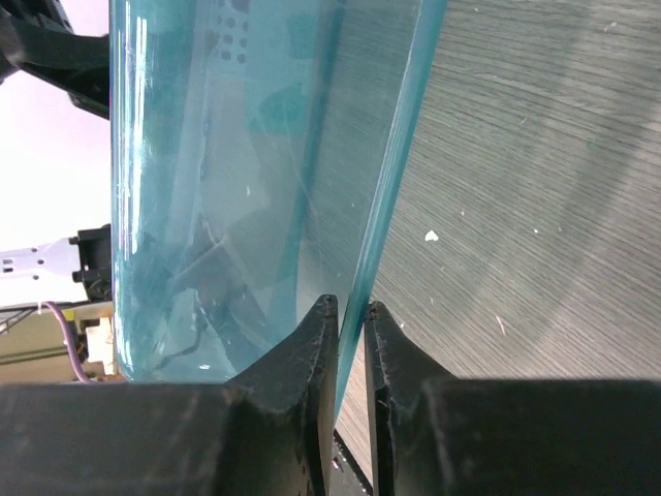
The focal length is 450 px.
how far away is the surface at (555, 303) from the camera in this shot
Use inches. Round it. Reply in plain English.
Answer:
The distance from the camera to the surface at (555, 303) is 8 in.
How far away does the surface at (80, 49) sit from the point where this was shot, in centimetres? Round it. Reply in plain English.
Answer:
Measured from the camera, the surface at (80, 49) is 25 cm away.
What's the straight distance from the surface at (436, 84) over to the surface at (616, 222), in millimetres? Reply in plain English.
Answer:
In the real scene, the surface at (436, 84) and the surface at (616, 222) are separated by 125 mm, point to point.
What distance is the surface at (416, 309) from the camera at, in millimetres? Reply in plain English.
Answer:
The surface at (416, 309) appears at a camera distance of 269 mm.
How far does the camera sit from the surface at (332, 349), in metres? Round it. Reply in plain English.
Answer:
The surface at (332, 349) has a depth from the camera of 0.11 m.
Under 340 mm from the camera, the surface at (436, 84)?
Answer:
yep
